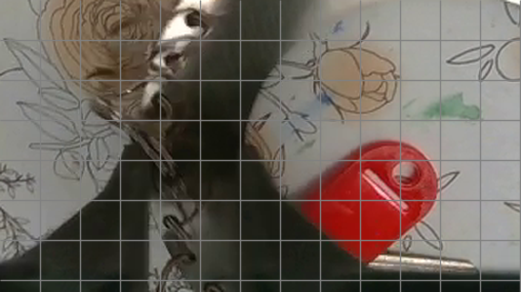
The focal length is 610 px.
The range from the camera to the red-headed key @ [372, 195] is 147 mm.
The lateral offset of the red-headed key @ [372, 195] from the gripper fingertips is 43 mm to the right.
